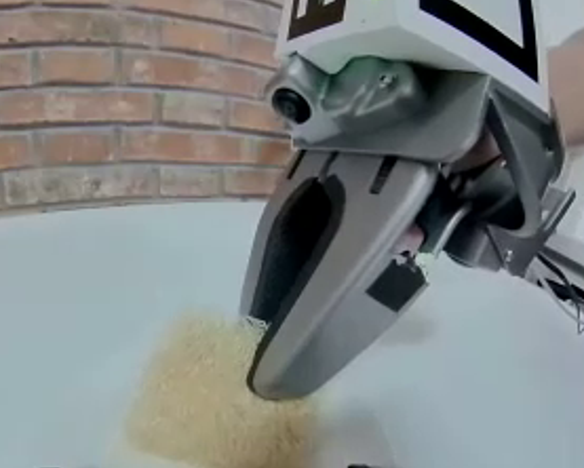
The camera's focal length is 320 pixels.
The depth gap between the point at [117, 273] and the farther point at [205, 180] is 31.2cm.
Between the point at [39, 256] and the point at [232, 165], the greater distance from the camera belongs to the point at [232, 165].
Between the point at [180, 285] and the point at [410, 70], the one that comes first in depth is the point at [410, 70].
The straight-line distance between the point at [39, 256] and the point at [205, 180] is 34.3cm.
